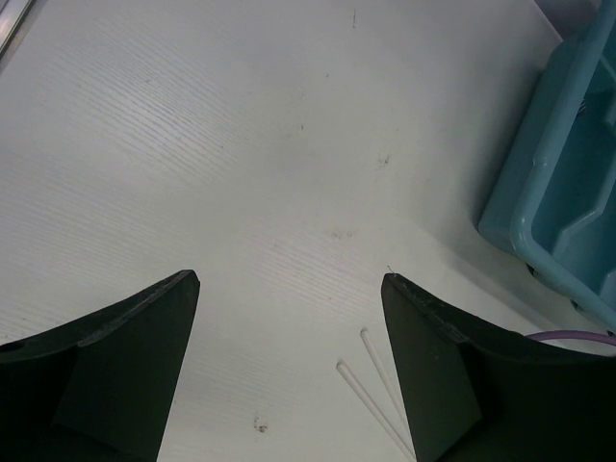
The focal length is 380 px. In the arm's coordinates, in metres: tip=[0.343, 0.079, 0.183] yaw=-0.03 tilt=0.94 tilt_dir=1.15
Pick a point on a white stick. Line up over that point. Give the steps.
White stick: at (341, 366)
Going straight down, the gripper lands at: (199, 250)
Offset right in the image ≈ 0.135 m
Offset up in the image ≈ -0.116 m
Image right, in the arm's axes = (cos(yaw), sin(yaw)) = (cos(-0.03), sin(-0.03)) = (1.000, -0.030)
Image up, in the arm's axes = (-sin(yaw), cos(yaw)) = (0.030, 1.000)
Move = offset right × image right + offset up × image up = 0.135 × (1.000, -0.030) + (-0.116) × (0.030, 1.000) = (0.132, -0.120) m
Goal = tip + move = (0.343, 0.079) + (0.132, -0.120) = (0.475, -0.041) m
Distance to move = √(0.132² + (-0.120)²) = 0.178 m
Lined up before moving (within 0.02 m)? 0.178 ≥ 0.02, so no
